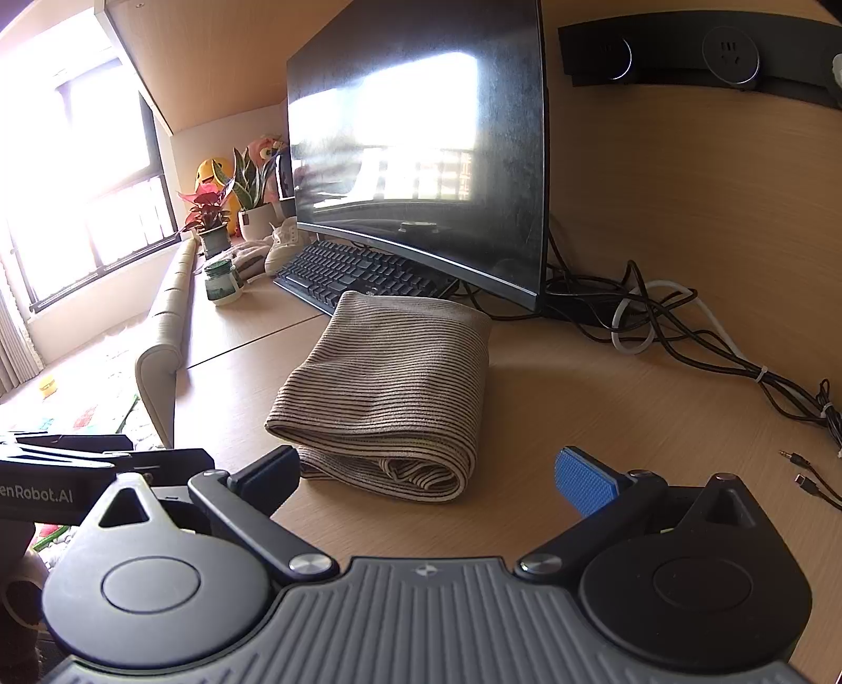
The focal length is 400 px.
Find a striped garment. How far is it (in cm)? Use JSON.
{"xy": [381, 409], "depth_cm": 27.5}
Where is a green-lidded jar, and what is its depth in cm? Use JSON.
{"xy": [223, 285], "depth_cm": 70.5}
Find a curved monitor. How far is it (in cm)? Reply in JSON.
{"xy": [419, 117], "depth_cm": 35.8}
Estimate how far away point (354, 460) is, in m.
0.302
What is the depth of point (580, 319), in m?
0.456
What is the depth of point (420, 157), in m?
0.383
